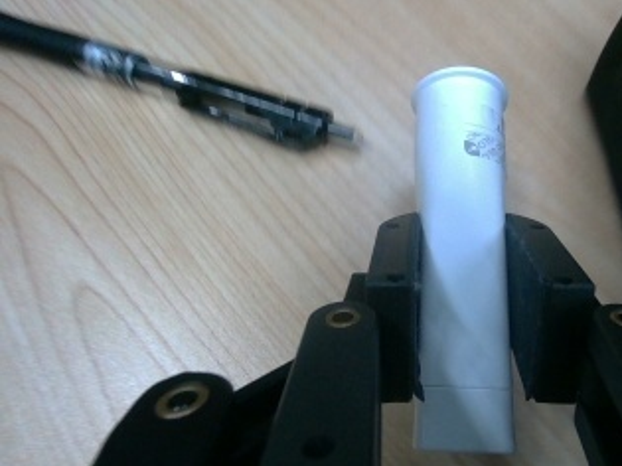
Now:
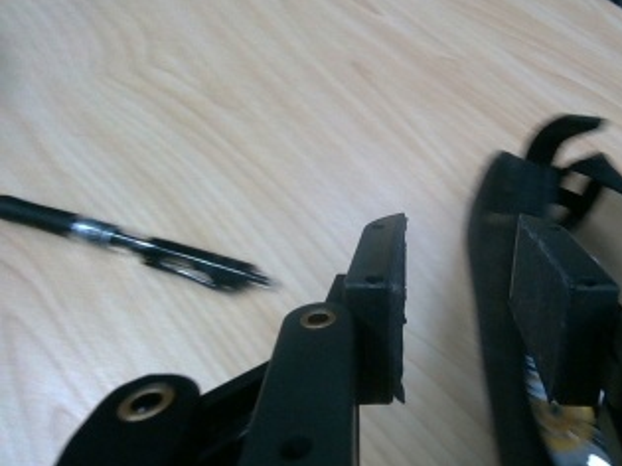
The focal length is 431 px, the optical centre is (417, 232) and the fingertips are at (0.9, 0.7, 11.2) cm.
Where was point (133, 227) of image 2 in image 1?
[161, 57]
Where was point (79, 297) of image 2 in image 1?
[99, 146]
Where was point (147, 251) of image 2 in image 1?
[182, 90]
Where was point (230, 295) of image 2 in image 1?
[298, 152]
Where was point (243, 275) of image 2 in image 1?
[315, 125]
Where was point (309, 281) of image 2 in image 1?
[400, 139]
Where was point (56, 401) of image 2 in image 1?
[78, 277]
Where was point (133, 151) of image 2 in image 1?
out of view
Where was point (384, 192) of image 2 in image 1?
[489, 37]
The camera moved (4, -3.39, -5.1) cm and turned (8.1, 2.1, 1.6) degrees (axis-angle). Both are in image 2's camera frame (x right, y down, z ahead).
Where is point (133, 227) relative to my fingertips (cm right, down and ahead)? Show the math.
Match in image 1: (161, 57)
Lens distortion: small
Without the rotation = (161, 57) rotated by (-8.1, -2.1, -1.6) degrees = (147, 129)
Shift in y = 129 - 227 = -98 px
Pixels from centre = 129 - 232 = -103 px
Depth = (focal length * move down - pixels from centre * move ahead) / shift = (431 * (-3.39) - (-103) * (-5.1)) / (-98) = (-1461.09 - 525.3) / (-98) = -1986.39 / (-98) = 20.3 cm
Right of the camera: about -13.6 cm
Down from the camera: about -0.2 cm
Offset = (right, down, depth) - fingertips = (-13.6, -0.2, 20.3) - (0.9, 0.7, 11.2) = (-14.5, -0.9, 9.1) cm
If I closed now, would that point be between the fingertips? no
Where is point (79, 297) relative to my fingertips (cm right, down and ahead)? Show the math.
Match in image 1: (99, 146)
Lens distortion: small
Without the rotation = (99, 146) rotated by (-8.1, -2.1, -1.6) degrees = (78, 216)
Shift in y = 216 - 297 = -81 px
Pixels from centre = 216 - 232 = -16 px
Depth = (focal length * move down - pixels from centre * move ahead) / shift = (431 * (-3.39) - (-16) * (-5.1)) / (-81) = (-1461.09 - 81.6) / (-81) = -1542.69 / (-81) = 19.0 cm
Right of the camera: about -15.1 cm
Down from the camera: about 2.9 cm
Offset = (right, down, depth) - fingertips = (-15.1, 2.9, 19.0) - (0.9, 0.7, 11.2) = (-16.0, 2.2, 7.8) cm
If I closed now, would that point be between the fingertips? no
